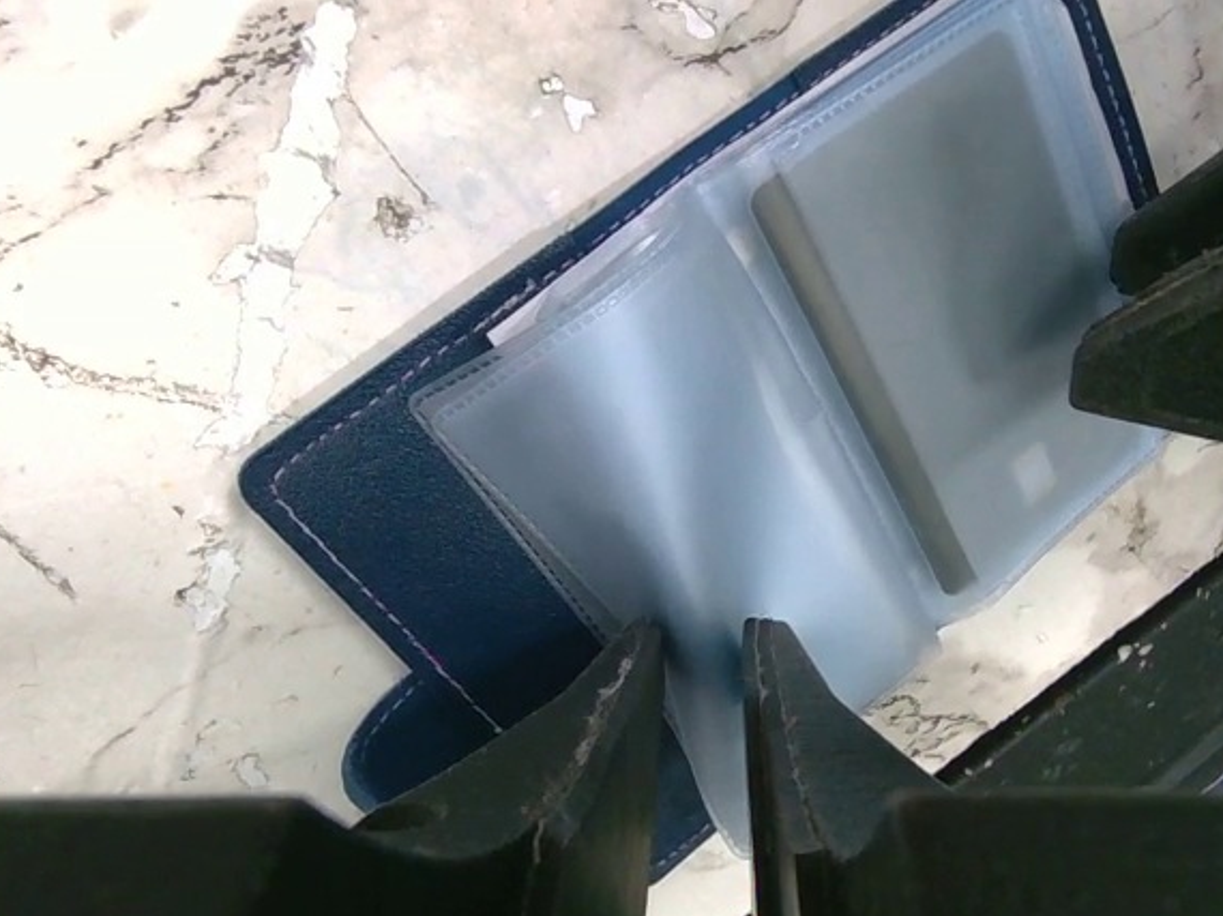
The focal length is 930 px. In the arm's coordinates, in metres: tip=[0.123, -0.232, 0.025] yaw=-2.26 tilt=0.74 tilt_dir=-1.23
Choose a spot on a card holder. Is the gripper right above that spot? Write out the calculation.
Card holder: at (767, 436)
Where the gripper would land: (695, 628)
Error right in the image: about 0.014 m
Error up in the image: about 0.031 m
Image right, in the arm's axes = (cos(yaw), sin(yaw)) = (cos(-2.26), sin(-2.26)) = (-0.636, -0.772)
Image up, in the arm's axes = (-sin(yaw), cos(yaw)) = (0.772, -0.636)
Move = error right * image right + error up * image up = 0.014 * (-0.636, -0.772) + 0.031 * (0.772, -0.636) = (0.015, -0.031) m
New position = tip + move = (0.123, -0.232) + (0.015, -0.031) = (0.138, -0.263) m
Distance to move = sqrt(0.015^2 + (-0.031)^2) = 0.034 m
Lined up (within 0.02 m)? 0.034 >= 0.02, so no
